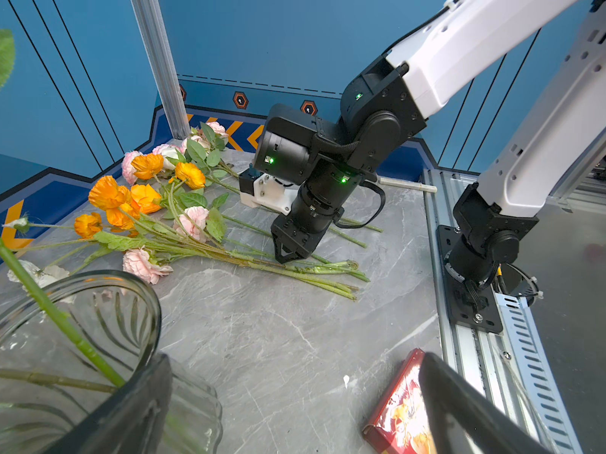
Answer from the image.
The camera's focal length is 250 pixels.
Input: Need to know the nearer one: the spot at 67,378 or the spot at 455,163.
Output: the spot at 67,378
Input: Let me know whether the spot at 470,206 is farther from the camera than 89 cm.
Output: no
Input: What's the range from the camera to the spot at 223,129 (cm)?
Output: 70.2 cm
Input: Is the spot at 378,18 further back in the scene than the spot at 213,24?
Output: no
